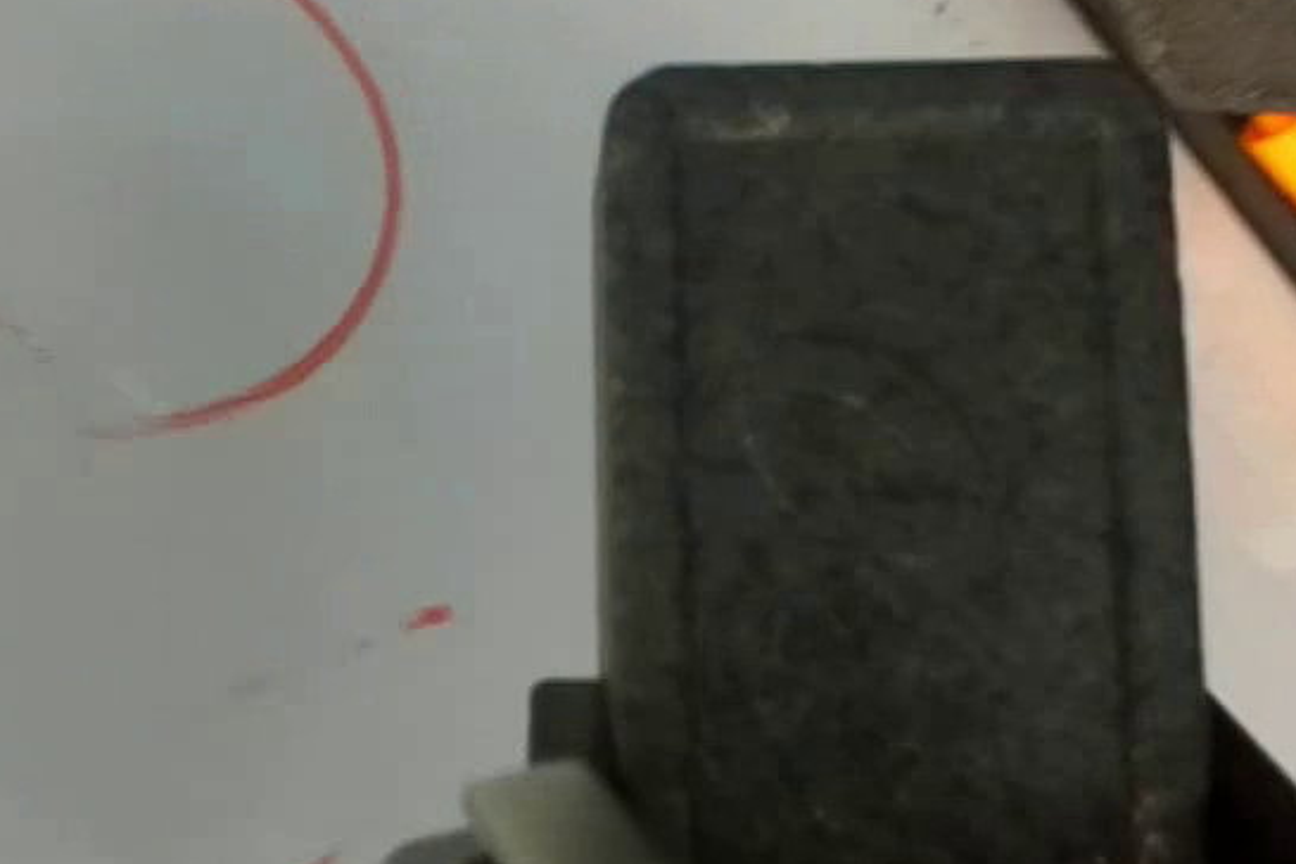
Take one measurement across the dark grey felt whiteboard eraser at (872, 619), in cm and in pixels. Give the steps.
True span ≈ 4.8 cm
Edges: (602, 635), (1194, 602)
Span in pixels = sqrt((1194 - 602)^2 + (635 - 602)^2) = 593 px
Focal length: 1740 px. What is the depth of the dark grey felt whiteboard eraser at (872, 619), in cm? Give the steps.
Distance from the camera = focal length * true span / span in pixels = 1740 * 4.8 / 593 = 14.1 cm
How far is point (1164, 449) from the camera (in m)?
0.14
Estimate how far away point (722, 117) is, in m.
0.14
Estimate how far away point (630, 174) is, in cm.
14.2
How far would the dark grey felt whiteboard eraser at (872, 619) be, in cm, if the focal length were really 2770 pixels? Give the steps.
Distance from the camera = focal length * true span / span in pixels = 2770 * 4.8 / 593 = 22.4 cm
